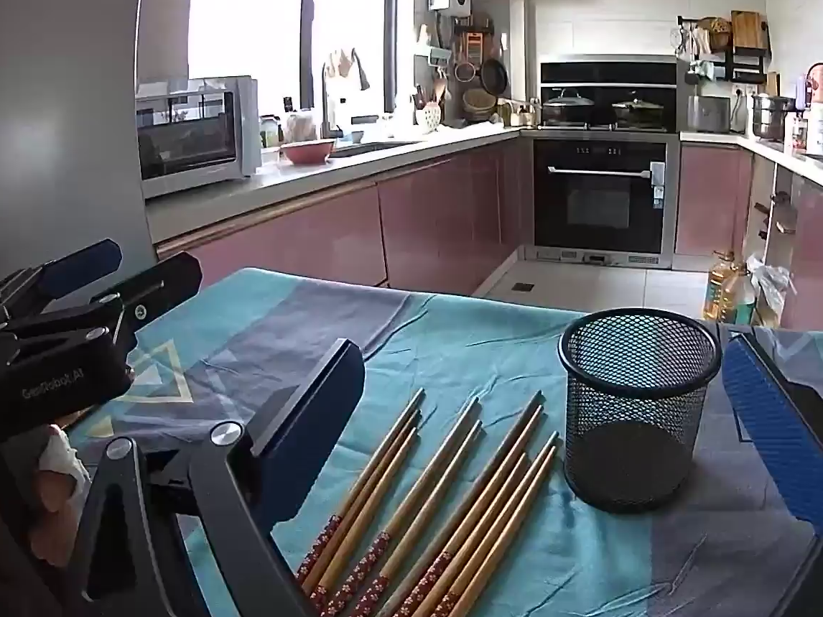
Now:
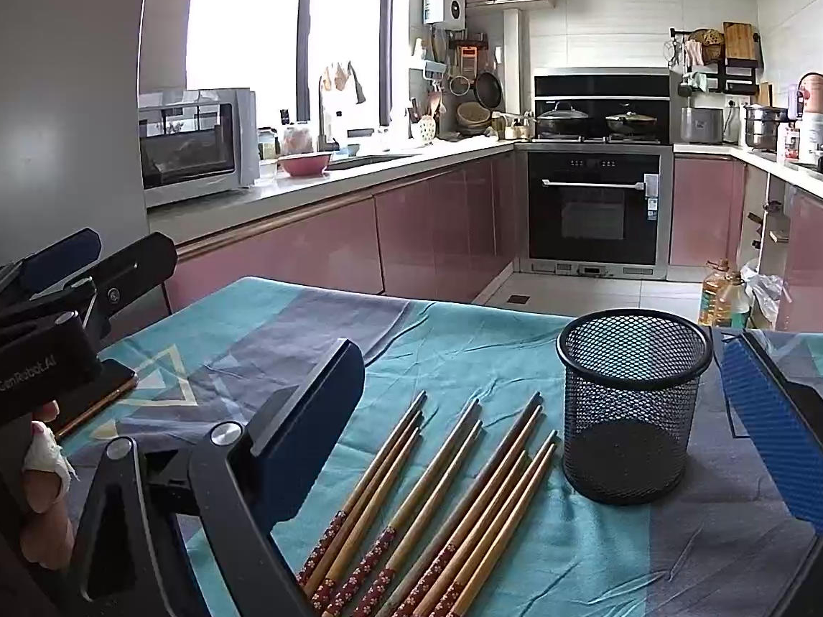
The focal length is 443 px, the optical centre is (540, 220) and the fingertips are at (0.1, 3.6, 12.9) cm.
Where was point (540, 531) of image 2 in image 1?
[539, 539]
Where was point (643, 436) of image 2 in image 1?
[646, 441]
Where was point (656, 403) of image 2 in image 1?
[661, 410]
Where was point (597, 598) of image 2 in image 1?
[595, 611]
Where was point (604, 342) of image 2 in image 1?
[609, 343]
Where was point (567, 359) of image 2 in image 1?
[569, 363]
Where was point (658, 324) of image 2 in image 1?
[665, 324]
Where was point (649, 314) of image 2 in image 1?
[655, 314]
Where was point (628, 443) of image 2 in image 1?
[631, 449]
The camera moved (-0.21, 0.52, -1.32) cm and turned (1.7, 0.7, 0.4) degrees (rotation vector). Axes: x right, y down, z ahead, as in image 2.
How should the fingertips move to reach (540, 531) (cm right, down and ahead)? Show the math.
In image 1: (539, 539)
Lens distortion: too large to triangulate
Depth ≈ 20.3 cm
Right of the camera ≈ 0.0 cm
Down from the camera ≈ 17.4 cm
Offset = (right, down, depth) - fingertips = (0.0, 17.4, 20.3) - (0.1, 3.6, 12.9) = (-0.1, 13.8, 7.4) cm
Is that point where the fingertips would close? no
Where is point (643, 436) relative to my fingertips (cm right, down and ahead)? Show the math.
In image 1: (646, 441)
Lens distortion: too large to triangulate
Depth ≈ 21.1 cm
Right of the camera ≈ 5.4 cm
Down from the camera ≈ 11.5 cm
Offset = (right, down, depth) - fingertips = (5.4, 11.5, 21.1) - (0.1, 3.6, 12.9) = (5.3, 7.9, 8.2) cm
Is that point where the fingertips would close? no
